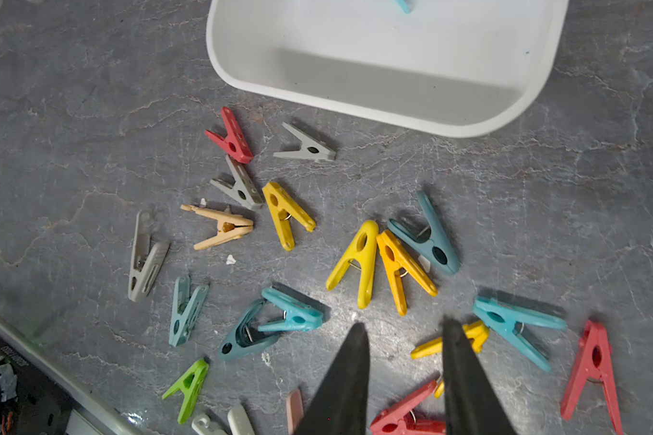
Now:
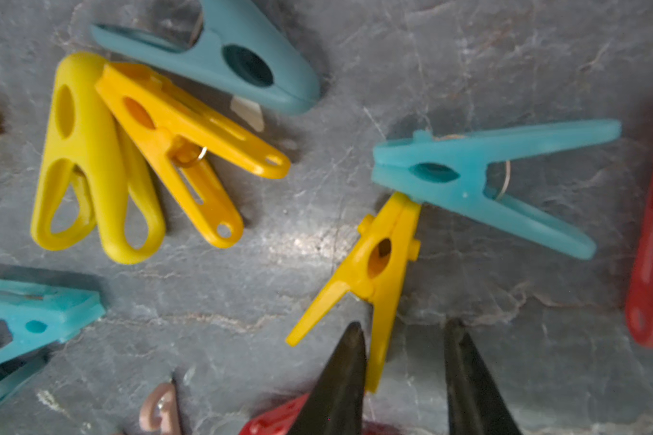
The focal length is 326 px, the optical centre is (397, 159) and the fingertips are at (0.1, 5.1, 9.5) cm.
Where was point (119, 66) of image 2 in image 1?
[387, 233]
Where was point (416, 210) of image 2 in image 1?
[484, 329]
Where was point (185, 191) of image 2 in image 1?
[396, 287]
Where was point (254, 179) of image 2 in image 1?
[419, 290]
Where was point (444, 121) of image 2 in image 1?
[502, 296]
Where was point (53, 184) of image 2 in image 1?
[344, 265]
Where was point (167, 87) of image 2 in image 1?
[400, 245]
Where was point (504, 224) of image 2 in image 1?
[518, 347]
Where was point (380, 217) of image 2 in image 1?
[469, 327]
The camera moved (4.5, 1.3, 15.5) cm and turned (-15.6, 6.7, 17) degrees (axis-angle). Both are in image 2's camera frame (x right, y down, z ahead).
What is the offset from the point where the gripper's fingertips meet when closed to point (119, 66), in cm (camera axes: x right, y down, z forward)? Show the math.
Same point in image 1: (387, 233)
Lens distortion: small
With the camera's turn undone = (387, 233) rotated by (15.6, -6.7, -17) degrees = (358, 150)
Shift in x = 358 - 119 = 239 px
Pixels from centre = 358 - 397 = -39 px
Depth = (focal length · move right - pixels from centre · move ahead) / shift = (326 · 4.5 - (-39) · 15.5) / 239 = (1467 - (-604.5)) / 239 = 2071.5 / 239 = 8.7 cm
Right of the camera ≈ -7.5 cm
Down from the camera ≈ -2.3 cm
From the fingertips = (right, down, depth) - fingertips = (-7.5, -2.3, 8.7) - (0.1, 5.1, 9.5) = (-7.6, -7.4, -0.8) cm
Between the fingers? no
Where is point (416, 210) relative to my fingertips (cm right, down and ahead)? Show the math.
Same point in image 1: (484, 329)
Lens distortion: small, but non-square pixels can throw off triangulation
Depth ≈ 8.3 cm
Right of the camera = (x - centre x) · depth / focal length = (416 - 397) · 8.3 / 326 = 0.5 cm
Down from the camera = (y - centre y) · depth / focal length = (210 - 159) · 8.3 / 326 = 1.3 cm
From the fingertips = (right, down, depth) - fingertips = (0.5, 1.3, 8.3) - (0.1, 5.1, 9.5) = (0.4, -3.8, -1.2) cm
Between the fingers? no
